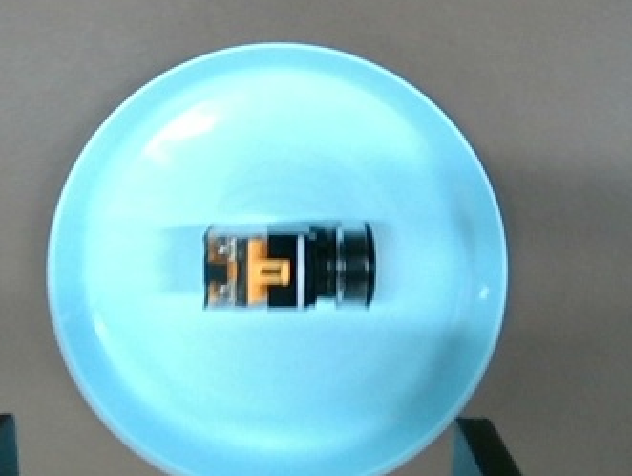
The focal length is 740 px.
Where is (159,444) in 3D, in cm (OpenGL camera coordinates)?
(-6.6, -8.6, -31.3)

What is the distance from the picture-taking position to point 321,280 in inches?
11.33

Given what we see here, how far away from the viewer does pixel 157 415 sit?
1.035 feet

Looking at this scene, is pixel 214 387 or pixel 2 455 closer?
pixel 2 455

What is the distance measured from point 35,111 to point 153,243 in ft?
0.248

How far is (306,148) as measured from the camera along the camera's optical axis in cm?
30.5

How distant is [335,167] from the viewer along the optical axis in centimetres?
30.7

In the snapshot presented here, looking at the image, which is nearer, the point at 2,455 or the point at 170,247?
the point at 2,455

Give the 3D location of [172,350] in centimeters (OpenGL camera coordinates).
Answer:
(-6.1, -4.7, -31.5)

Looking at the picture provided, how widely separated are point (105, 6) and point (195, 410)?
0.573 ft

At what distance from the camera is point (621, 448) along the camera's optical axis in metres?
0.339

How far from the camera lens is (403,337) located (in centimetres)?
31.9

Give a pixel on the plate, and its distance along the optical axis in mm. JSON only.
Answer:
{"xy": [275, 429], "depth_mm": 322}

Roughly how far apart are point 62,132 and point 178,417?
130 millimetres

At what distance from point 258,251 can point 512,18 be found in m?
0.147

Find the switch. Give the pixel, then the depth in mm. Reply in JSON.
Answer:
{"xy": [287, 264], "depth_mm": 281}

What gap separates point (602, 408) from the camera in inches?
13.22

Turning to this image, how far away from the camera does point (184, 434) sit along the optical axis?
1.041ft

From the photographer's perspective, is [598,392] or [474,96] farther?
[598,392]
